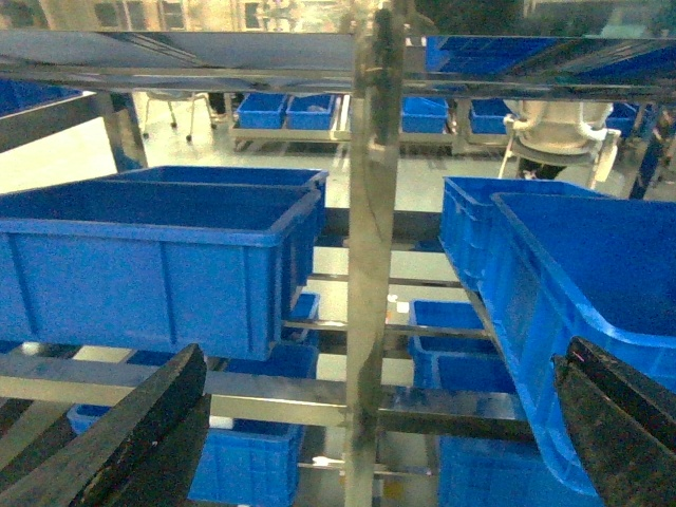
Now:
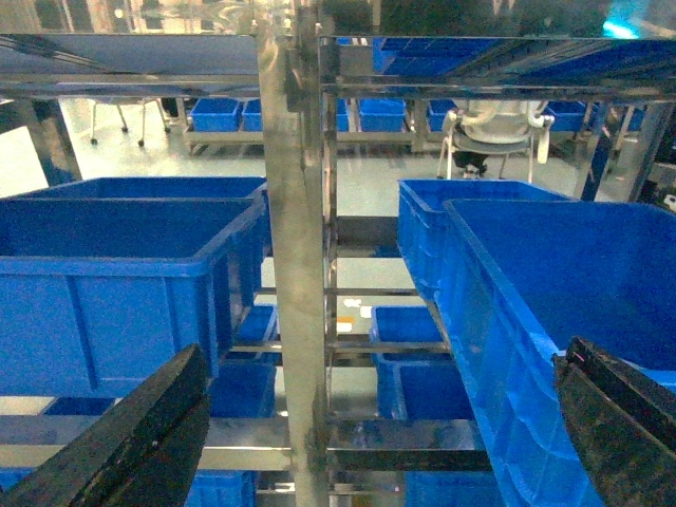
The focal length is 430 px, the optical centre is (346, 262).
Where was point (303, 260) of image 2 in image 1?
[376, 229]
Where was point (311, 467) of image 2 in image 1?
[363, 424]
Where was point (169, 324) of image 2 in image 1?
[243, 290]
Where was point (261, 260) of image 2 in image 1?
[313, 247]
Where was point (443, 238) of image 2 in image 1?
[489, 229]
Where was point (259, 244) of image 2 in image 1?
[313, 231]
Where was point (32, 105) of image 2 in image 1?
[110, 97]
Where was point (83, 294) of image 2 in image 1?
[171, 258]
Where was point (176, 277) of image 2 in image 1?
[253, 246]
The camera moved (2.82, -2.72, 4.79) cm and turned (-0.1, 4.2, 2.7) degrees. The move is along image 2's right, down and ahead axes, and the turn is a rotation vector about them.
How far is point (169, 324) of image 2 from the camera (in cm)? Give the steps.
Match in image 1: (243, 290)
Lens distortion: small
Without the rotation = (243, 290) rotated by (0.1, -4.2, -2.7) degrees = (211, 295)
Shift in x = 211 − 169 = 42 px
Pixels from centre = 211 − 346 = -135 px
Depth = (focal length × move right − pixels from centre × move ahead) / shift = (430 × 2.82 − (-135) × 4.79) / 42 = (1212.6 − (-646.65)) / 42 = 1859.25 / 42 = 44.3 cm
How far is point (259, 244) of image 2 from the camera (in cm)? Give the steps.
Match in image 1: (313, 231)
Lens distortion: small
Without the rotation = (313, 231) rotated by (0.1, -4.2, -2.7) degrees = (280, 232)
Shift in x = 280 − 259 = 21 px
Pixels from centre = 280 − 346 = -66 px
Depth = (focal length × move right − pixels from centre × move ahead) / shift = (430 × 2.82 − (-66) × 4.79) / 21 = (1212.6 − (-316.14)) / 21 = 1528.74 / 21 = 72.8 cm
